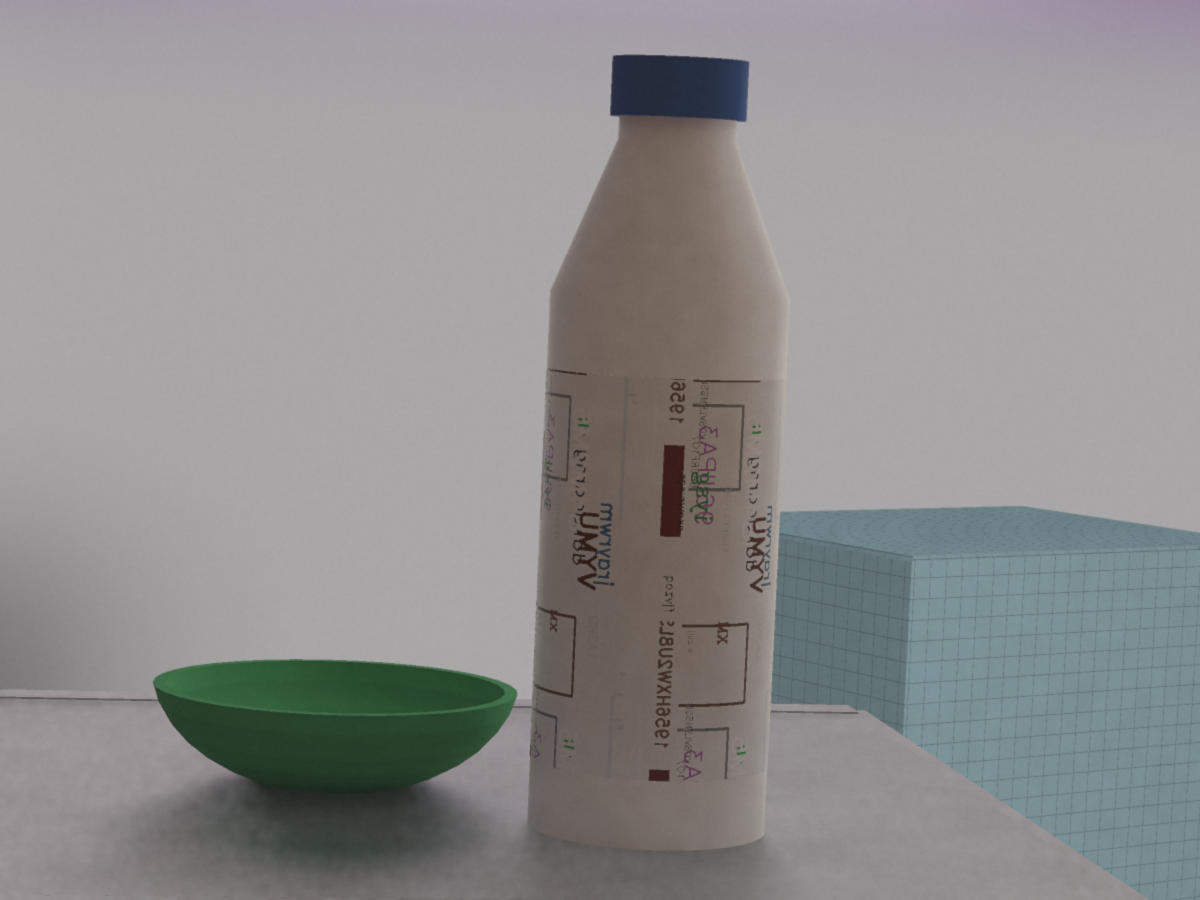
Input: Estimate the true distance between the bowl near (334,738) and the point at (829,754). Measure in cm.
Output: 16
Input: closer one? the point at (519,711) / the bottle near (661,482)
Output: bottle near (661,482)
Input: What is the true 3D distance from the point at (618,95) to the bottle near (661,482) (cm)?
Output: 9
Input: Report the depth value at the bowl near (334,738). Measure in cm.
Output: 72
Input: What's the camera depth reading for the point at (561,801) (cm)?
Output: 71
